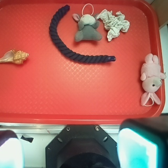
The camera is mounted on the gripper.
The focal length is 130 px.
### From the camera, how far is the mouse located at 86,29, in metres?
about 0.273 metres

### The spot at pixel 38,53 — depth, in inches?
about 11.1 inches

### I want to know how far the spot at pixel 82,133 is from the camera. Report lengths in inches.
about 10.2 inches

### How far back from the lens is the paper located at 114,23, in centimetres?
about 29.6 centimetres

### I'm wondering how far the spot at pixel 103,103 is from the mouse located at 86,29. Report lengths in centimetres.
about 16.5 centimetres

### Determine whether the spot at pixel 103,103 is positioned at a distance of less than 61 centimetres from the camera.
yes

